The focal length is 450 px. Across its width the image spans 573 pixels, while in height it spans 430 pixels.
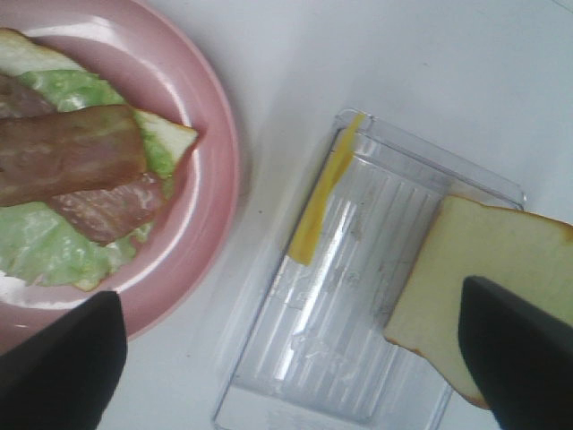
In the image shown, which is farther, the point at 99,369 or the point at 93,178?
the point at 93,178

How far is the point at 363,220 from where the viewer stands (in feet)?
1.018

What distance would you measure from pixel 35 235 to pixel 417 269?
0.237 m

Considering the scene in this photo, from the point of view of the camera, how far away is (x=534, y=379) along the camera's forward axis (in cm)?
9.0

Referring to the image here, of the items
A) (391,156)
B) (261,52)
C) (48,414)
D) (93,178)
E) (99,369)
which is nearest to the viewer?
(48,414)

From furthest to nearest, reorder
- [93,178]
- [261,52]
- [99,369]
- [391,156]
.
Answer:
[391,156], [261,52], [93,178], [99,369]

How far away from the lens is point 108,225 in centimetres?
25.0

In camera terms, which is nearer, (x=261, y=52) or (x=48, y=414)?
(x=48, y=414)

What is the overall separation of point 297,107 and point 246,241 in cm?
9.5

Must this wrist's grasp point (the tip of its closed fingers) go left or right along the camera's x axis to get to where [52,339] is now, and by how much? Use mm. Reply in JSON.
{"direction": "left", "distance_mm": 47}

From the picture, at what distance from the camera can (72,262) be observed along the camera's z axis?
0.249 meters

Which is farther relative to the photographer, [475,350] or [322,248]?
[322,248]

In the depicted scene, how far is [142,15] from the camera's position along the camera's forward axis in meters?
0.249

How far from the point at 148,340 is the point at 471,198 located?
9.19 inches

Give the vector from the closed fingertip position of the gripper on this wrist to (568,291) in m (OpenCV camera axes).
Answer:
(0.129, 0.011, 0.087)

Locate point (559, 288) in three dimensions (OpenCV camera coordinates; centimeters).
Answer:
(12.8, 4.2, 21.2)

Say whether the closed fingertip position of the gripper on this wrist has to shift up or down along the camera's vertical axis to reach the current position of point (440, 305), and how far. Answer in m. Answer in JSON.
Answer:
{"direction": "down", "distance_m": 0.034}

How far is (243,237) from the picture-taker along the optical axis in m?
0.295

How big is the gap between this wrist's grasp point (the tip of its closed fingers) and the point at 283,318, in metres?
0.190

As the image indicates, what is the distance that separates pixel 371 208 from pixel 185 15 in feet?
0.567

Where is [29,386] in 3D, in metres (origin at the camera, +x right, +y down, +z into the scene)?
(-0.045, 0.033, 0.079)

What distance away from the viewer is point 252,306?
0.299 m

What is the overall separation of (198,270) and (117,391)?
0.327 ft

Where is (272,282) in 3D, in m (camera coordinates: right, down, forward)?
(-0.009, 0.056, 0.300)

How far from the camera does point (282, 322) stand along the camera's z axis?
0.996 feet

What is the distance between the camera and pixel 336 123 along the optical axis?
0.988 ft

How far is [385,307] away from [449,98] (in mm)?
154
